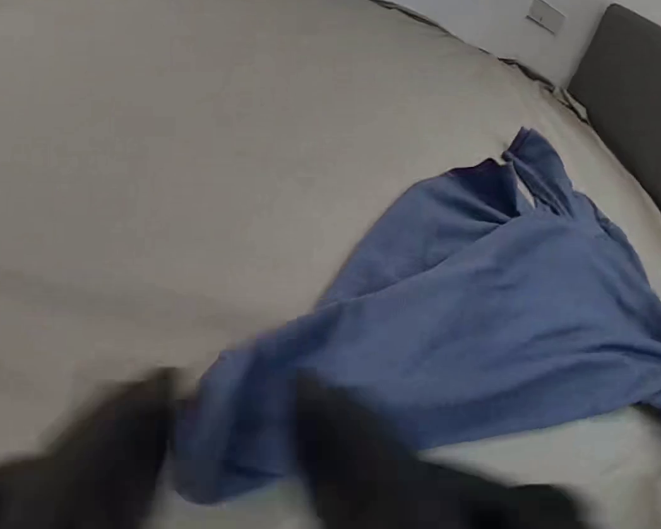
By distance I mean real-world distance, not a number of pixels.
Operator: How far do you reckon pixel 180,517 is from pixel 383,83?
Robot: 54.2 cm
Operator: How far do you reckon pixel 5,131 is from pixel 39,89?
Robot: 7.7 cm
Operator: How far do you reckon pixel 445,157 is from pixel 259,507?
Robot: 38.9 cm
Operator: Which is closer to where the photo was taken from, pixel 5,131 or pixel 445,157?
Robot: Pixel 5,131
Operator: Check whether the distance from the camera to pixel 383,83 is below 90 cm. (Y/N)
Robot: Y
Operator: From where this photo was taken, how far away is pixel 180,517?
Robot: 12.4 cm
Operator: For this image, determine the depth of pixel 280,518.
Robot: 14.0 cm
